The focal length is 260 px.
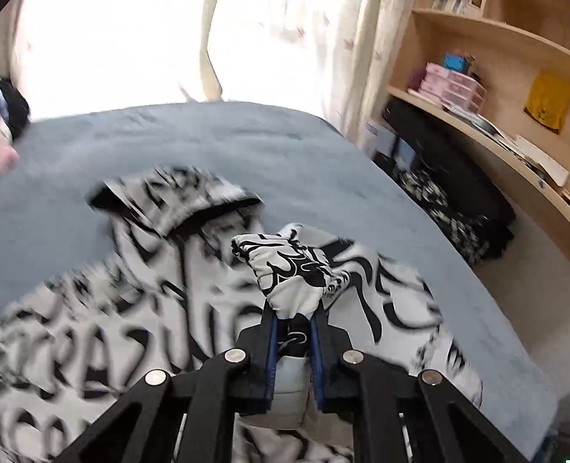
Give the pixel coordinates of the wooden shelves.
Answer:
(520, 83)

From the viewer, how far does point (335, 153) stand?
70.7 cm

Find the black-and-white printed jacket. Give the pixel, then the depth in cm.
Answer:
(80, 335), 22.1 cm

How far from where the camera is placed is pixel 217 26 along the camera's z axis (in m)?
0.777

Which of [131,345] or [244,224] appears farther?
[244,224]

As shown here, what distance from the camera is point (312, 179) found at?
0.581m

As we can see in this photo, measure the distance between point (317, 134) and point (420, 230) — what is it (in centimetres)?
46.4

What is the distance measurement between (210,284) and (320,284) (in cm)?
23.8

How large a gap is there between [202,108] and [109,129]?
0.347 meters

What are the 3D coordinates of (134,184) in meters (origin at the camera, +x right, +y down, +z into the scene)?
(-0.242, -0.078, 0.361)

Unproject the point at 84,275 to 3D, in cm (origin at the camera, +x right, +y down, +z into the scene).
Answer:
(-28.4, 5.9, 27.8)

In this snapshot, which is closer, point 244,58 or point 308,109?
point 244,58

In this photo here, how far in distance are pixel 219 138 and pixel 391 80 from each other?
0.877 m

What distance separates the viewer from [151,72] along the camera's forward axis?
2.691ft

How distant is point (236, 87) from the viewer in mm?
1000

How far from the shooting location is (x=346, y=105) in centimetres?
112.3

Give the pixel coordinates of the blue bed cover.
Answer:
(311,159)

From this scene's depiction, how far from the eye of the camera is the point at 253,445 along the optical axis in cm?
18.7

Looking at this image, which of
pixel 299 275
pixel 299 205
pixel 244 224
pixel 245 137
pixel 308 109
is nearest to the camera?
pixel 299 275

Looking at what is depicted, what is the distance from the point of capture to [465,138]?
77.6 cm
